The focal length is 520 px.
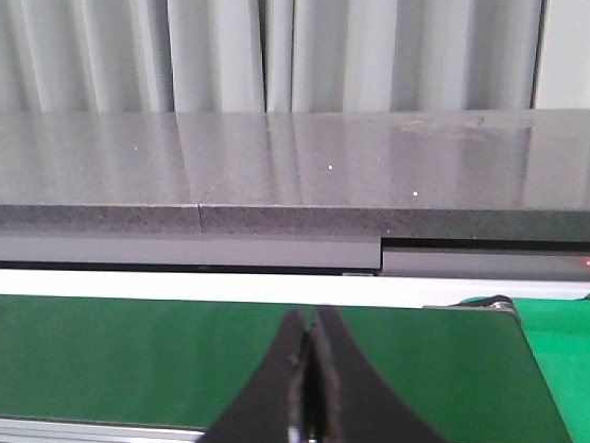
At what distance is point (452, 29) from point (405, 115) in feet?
0.723

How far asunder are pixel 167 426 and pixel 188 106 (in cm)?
106.6

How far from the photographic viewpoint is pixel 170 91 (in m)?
1.322

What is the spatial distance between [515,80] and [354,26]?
1.263ft

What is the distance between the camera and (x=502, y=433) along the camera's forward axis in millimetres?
323

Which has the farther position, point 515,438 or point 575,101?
point 575,101

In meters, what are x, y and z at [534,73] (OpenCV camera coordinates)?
(0.542, -0.334, 1.173)

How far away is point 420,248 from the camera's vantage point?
2.174 feet

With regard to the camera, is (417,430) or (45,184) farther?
(45,184)

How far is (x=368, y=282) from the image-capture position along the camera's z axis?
2.116ft

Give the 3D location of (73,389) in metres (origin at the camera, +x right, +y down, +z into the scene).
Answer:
(-0.156, 0.118, 0.378)

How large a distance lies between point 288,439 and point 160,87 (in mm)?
1320

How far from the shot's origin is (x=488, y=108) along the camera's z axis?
1228 mm

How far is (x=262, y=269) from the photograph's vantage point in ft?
2.243

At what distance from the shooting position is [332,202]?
2.089 feet

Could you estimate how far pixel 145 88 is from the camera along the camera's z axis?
1.305 meters

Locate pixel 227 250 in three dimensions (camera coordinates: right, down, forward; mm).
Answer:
(-87, 37, 676)

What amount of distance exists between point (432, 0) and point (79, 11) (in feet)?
2.727

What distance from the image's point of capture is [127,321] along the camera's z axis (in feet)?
1.496

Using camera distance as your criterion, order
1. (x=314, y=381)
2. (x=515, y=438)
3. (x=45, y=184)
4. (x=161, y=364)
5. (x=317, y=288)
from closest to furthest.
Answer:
1. (x=314, y=381)
2. (x=515, y=438)
3. (x=161, y=364)
4. (x=317, y=288)
5. (x=45, y=184)

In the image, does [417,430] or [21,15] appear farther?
[21,15]

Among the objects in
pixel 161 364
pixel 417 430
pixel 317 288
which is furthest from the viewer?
pixel 317 288

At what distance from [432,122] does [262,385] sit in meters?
1.054
